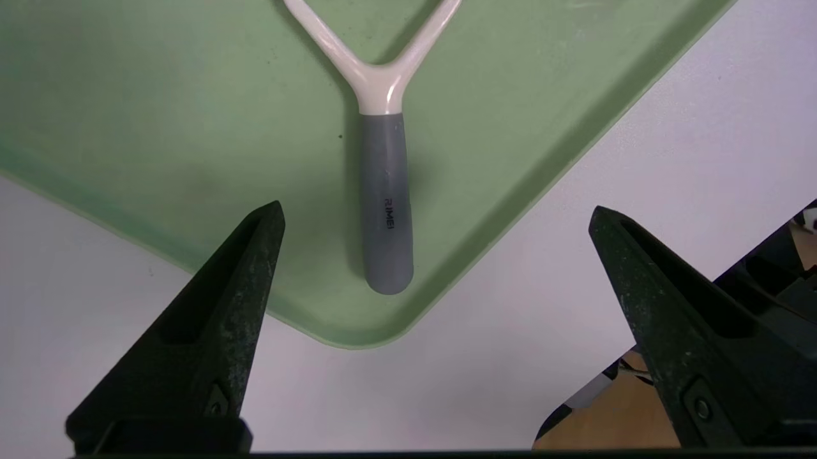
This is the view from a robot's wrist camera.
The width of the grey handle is 20 millimetres.
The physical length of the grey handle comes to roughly 80 millimetres.
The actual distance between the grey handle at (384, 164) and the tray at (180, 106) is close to 85 millimetres.
